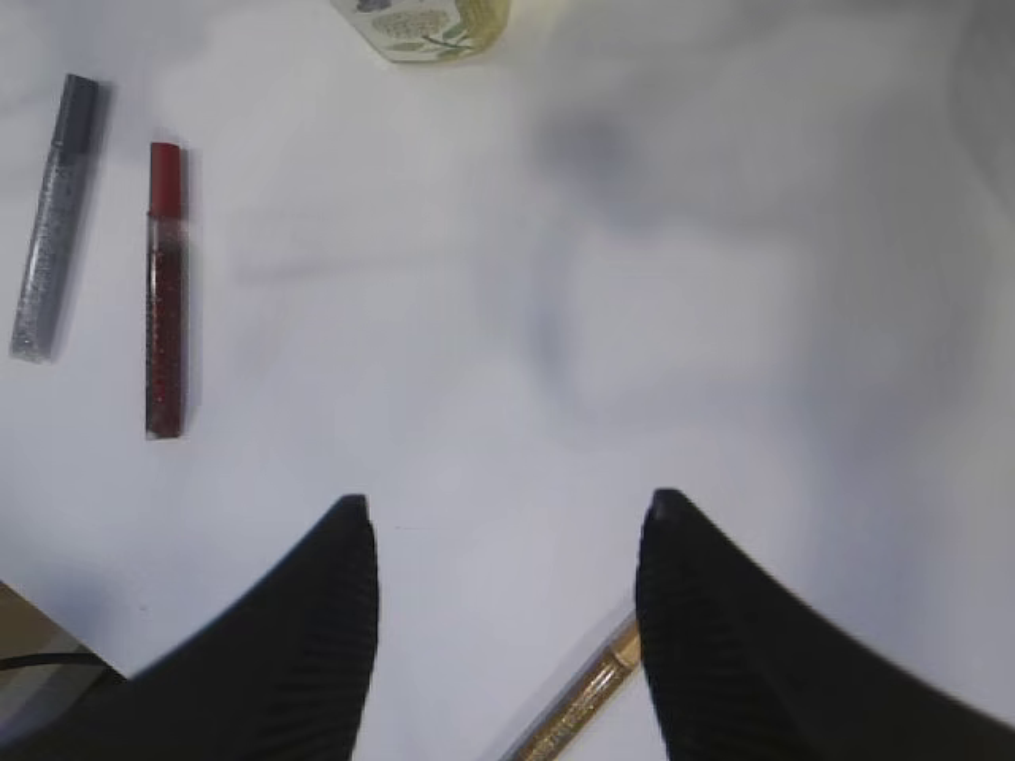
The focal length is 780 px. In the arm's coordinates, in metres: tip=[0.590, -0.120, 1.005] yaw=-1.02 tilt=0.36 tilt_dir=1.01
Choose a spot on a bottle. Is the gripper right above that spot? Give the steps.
Bottle: at (406, 30)
Going straight down, the gripper lands at: (575, 356)
Error right in the image ≈ -0.061 m
Error up in the image ≈ 0.124 m
Image right, in the arm's axes = (cos(yaw), sin(yaw)) = (cos(-1.02), sin(-1.02)) = (0.523, -0.852)
Image up, in the arm's axes = (-sin(yaw), cos(yaw)) = (0.852, 0.523)
Move = error right × image right + error up × image up = -0.061 × (0.523, -0.852) + 0.124 × (0.852, 0.523) = (0.074, 0.117) m
Target = tip + move = (0.590, -0.120) + (0.074, 0.117) = (0.664, -0.003) m
Length of the move = √(0.074² + 0.117²) = 0.138 m
Lined up (within 0.02 m)? 0.138 ≥ 0.02, so no
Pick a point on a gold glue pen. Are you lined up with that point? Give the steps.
Gold glue pen: at (619, 658)
Going straight down, the gripper lands at: (575, 356)
Error right in the image ≈ 0.019 m
Error up in the image ≈ -0.122 m
Image right, in the arm's axes = (cos(yaw), sin(yaw)) = (cos(-1.02), sin(-1.02)) = (0.523, -0.852)
Image up, in the arm's axes = (-sin(yaw), cos(yaw)) = (0.852, 0.523)
Move = error right × image right + error up × image up = 0.019 × (0.523, -0.852) + (-0.122) × (0.852, 0.523) = (-0.094, -0.080) m
Target = tip + move = (0.590, -0.120) + (-0.094, -0.080) = (0.496, -0.200) m
Length of the move = √((-0.094)² + (-0.080)²) = 0.123 m
Lined up (within 0.02 m)? 0.123 ≥ 0.02, so no
